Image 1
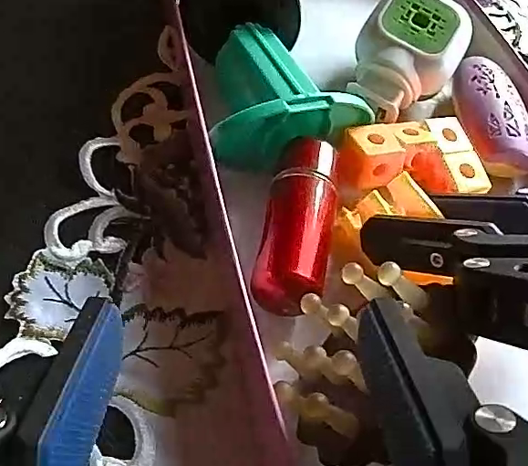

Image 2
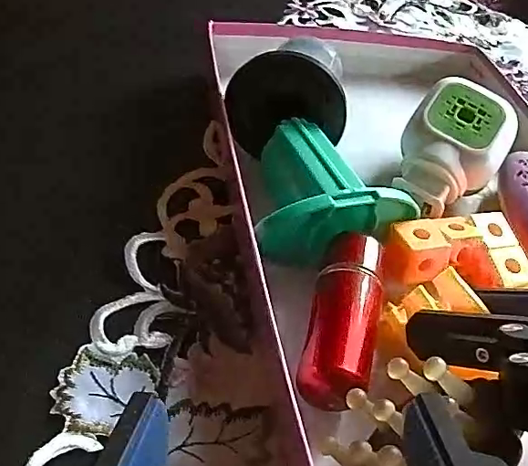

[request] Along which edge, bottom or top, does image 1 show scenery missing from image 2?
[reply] bottom
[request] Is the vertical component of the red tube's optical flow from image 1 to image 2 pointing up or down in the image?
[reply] down
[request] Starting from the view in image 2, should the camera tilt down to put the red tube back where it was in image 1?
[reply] yes
